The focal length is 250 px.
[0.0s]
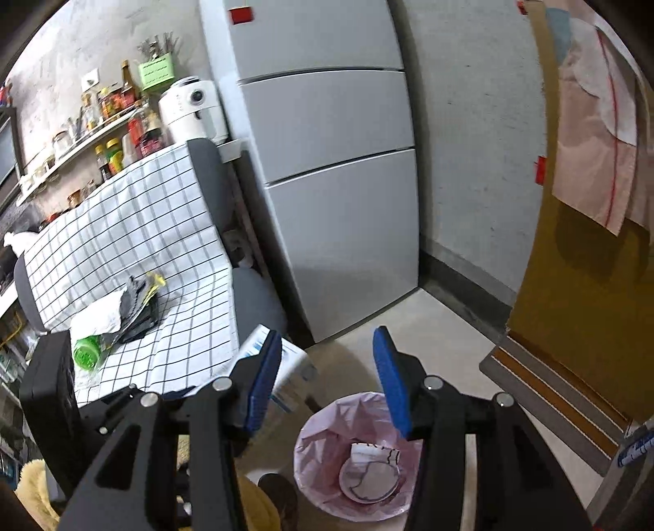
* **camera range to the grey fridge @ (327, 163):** 62 centimeters
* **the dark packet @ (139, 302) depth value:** 46 centimeters
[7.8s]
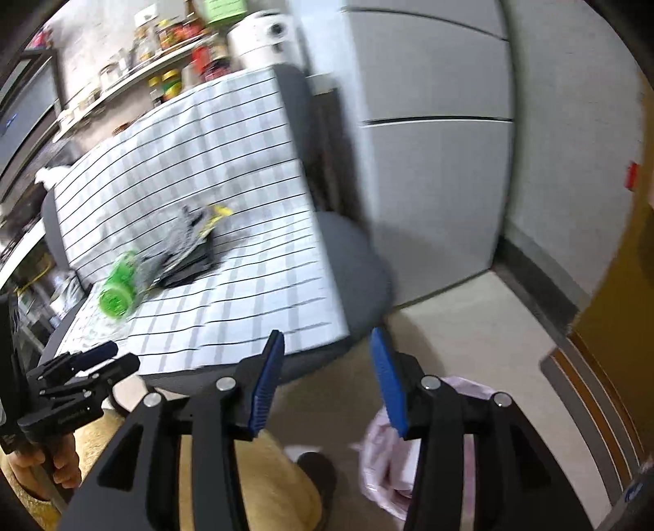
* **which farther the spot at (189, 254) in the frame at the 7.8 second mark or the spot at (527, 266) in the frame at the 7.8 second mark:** The spot at (527, 266) in the frame at the 7.8 second mark
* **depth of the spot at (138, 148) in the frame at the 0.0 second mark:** 59 centimeters
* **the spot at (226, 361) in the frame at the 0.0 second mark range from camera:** 34 centimeters
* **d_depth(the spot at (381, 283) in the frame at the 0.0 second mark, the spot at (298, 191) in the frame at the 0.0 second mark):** 32 centimeters
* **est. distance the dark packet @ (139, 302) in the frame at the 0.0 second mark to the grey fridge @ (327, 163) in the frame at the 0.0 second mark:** 58 centimeters
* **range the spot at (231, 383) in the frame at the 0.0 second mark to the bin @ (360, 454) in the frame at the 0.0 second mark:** 59 centimeters
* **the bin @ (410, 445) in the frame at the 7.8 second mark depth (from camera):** 37 centimeters
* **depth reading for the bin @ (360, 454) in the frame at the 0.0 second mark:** 50 centimeters
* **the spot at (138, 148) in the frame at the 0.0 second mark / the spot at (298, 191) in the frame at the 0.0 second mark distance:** 60 centimeters
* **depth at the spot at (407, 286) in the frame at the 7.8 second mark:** 79 centimeters
